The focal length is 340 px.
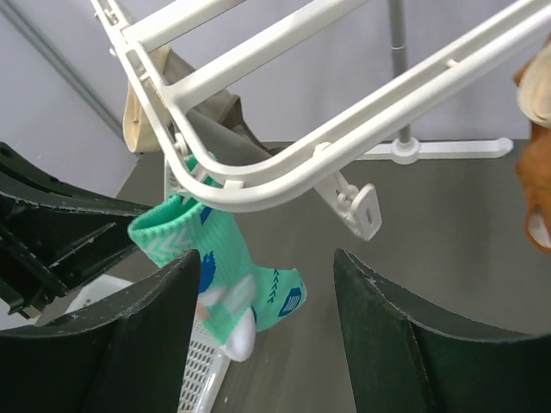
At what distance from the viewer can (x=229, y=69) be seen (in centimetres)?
19.9

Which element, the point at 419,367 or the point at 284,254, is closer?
the point at 419,367

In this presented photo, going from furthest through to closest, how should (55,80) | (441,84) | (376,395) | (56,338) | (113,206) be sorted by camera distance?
(55,80) → (113,206) → (441,84) → (376,395) → (56,338)

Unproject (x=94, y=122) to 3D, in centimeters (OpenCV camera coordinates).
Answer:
(-52.6, -25.2, 97.2)

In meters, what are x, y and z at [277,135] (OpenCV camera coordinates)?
(0.006, -0.188, 0.858)

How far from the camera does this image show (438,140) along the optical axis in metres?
0.705

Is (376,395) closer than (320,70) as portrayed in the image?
Yes

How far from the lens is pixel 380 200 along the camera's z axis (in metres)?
0.672

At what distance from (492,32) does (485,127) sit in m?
0.592

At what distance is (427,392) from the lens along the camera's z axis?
0.206 feet

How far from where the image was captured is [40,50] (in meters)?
0.820

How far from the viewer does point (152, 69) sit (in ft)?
0.646

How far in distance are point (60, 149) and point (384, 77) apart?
0.828 meters

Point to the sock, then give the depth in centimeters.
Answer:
[224, 258], 25.0 centimeters

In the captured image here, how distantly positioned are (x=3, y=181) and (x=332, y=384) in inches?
19.42

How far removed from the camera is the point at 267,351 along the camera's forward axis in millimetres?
575

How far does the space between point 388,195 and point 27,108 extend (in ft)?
2.859

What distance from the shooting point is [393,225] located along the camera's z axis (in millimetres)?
632

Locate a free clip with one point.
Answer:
(356,206)
